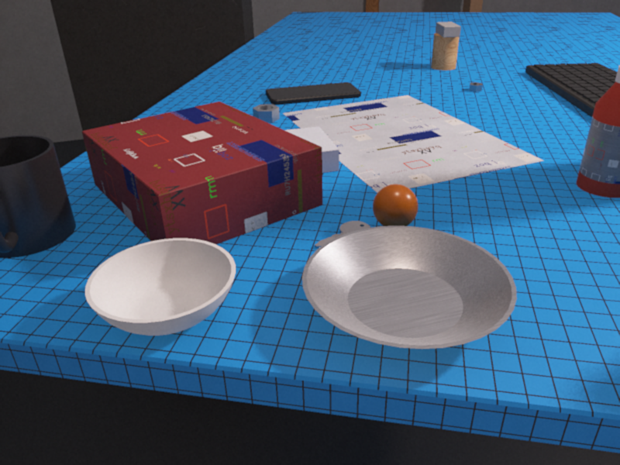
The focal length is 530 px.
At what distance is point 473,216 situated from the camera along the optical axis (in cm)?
49.3

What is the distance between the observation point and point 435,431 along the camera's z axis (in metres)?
1.29

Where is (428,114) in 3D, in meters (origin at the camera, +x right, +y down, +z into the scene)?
(0.169, -0.168, 0.757)

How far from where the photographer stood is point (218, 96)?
34.00 inches

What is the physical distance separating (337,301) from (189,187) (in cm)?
15.0

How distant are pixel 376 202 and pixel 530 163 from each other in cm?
23.9

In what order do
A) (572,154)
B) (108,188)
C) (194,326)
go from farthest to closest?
1. (572,154)
2. (108,188)
3. (194,326)

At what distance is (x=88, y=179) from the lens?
0.59 meters

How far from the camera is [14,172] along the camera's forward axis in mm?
419

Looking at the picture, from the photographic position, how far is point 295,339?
35.3cm

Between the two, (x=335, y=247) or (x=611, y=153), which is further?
(x=611, y=153)

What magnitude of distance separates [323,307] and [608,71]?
780 mm

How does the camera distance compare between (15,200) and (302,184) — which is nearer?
(15,200)

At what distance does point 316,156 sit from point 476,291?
0.19 metres

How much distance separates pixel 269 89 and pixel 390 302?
0.57 metres

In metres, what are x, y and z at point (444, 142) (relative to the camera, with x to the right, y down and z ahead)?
(0.166, -0.111, 0.658)

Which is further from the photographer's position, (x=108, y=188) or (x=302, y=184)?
(x=108, y=188)

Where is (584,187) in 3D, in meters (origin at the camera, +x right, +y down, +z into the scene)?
(0.275, -0.045, 0.533)

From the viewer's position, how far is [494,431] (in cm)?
31.5

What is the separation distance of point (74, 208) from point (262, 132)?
0.661 feet

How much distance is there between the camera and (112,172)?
0.50 metres

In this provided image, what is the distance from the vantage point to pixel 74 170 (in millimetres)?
612

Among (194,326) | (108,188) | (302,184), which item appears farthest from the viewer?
(108,188)
